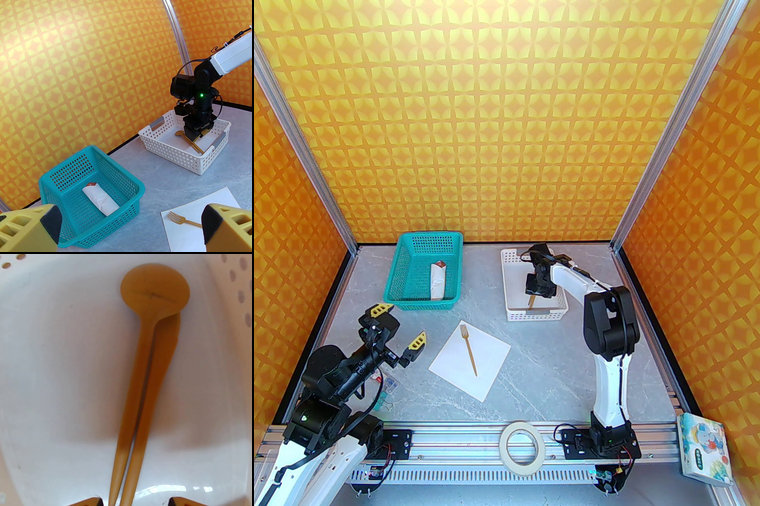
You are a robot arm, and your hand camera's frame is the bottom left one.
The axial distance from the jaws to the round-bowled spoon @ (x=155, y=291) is 2.4 inches.
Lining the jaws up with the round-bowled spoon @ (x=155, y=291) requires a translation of 0.5 inches to the right and 3.8 inches up.
